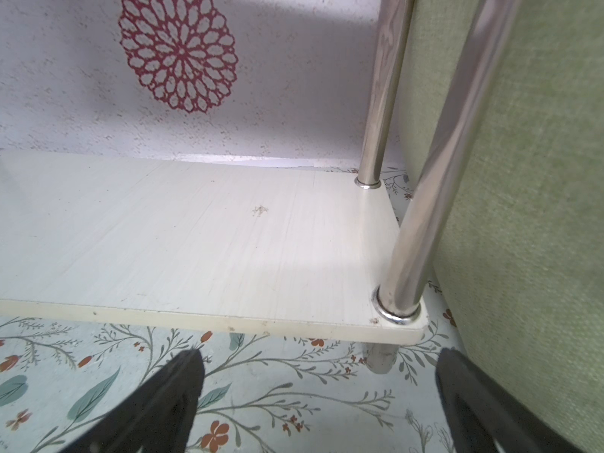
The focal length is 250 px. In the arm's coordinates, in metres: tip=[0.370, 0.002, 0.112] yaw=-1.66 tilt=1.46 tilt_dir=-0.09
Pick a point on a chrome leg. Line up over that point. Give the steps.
Chrome leg: at (429, 208)
Where the gripper would land: (317, 415)
Gap right in the image ≈ 0.050 m
Gap up in the image ≈ 0.051 m
Image right, in the arm's axes = (cos(yaw), sin(yaw)) = (cos(-1.66), sin(-1.66)) = (-0.089, -0.996)
Image up, in the arm's axes = (-sin(yaw), cos(yaw)) = (0.996, -0.089)
Move = gap right × image right + gap up × image up = 0.050 × (-0.089, -0.996) + 0.051 × (0.996, -0.089) = (0.046, -0.054) m
Goal = tip + move = (0.370, 0.002) + (0.046, -0.054) = (0.416, -0.052) m
Length of the move = √(0.046² + (-0.054)²) = 0.071 m
Lined up before the move (within 0.02 m)? 0.071 ≥ 0.02, so no
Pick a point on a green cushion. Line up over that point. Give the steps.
Green cushion: at (560, 258)
Where the gripper would land: (317, 415)
Gap right in the image ≈ 0.093 m
Gap up in the image ≈ 0.024 m
Image right, in the arm's axes = (cos(yaw), sin(yaw)) = (cos(-1.66), sin(-1.66)) = (-0.089, -0.996)
Image up, in the arm's axes = (-sin(yaw), cos(yaw)) = (0.996, -0.089)
Move = gap right × image right + gap up × image up = 0.093 × (-0.089, -0.996) + 0.024 × (0.996, -0.089) = (0.016, -0.095) m
Goal = tip + move = (0.370, 0.002) + (0.016, -0.095) = (0.386, -0.093) m
Length of the move = √(0.016² + (-0.095)²) = 0.096 m
Lined up before the move (within 0.02 m)? 0.096 ≥ 0.02, so no
